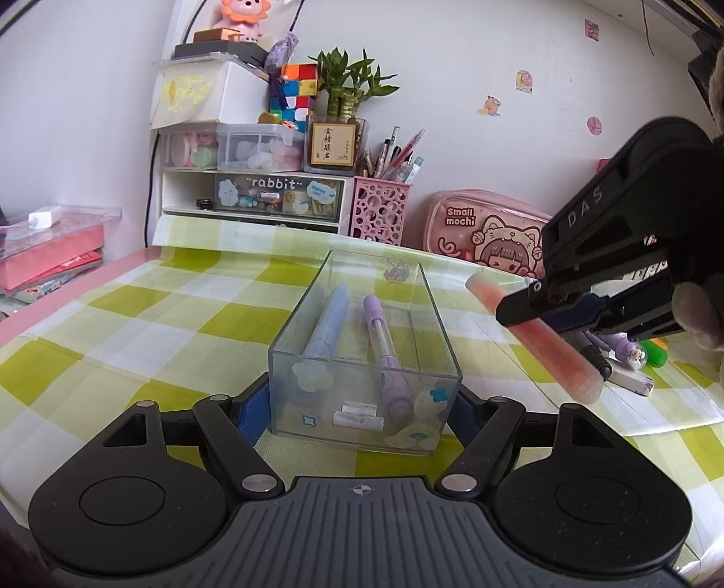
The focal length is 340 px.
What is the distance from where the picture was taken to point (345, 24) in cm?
37.6

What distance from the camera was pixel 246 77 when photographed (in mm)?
304

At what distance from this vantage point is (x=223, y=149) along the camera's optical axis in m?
0.316

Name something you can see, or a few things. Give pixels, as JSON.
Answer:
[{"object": "clear box", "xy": [362, 358]}]

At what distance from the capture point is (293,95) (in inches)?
15.22

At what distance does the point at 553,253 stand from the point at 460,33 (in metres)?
0.482

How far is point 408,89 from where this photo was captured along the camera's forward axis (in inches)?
16.53

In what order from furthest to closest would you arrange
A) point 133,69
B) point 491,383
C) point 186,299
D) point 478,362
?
point 133,69, point 186,299, point 478,362, point 491,383

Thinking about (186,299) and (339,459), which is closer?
(339,459)

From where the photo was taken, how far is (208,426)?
7.8cm

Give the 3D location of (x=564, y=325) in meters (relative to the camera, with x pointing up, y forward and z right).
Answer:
(-0.011, 0.162, 0.112)

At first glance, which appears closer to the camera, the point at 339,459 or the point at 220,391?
the point at 339,459

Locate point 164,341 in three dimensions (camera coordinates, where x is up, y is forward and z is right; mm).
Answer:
(-23, 188, -125)

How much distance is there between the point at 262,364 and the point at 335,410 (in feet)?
0.268

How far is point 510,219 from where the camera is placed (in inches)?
15.48

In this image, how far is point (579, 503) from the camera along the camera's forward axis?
47 millimetres

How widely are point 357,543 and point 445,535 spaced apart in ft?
0.049

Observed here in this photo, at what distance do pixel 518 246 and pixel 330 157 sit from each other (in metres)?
0.270
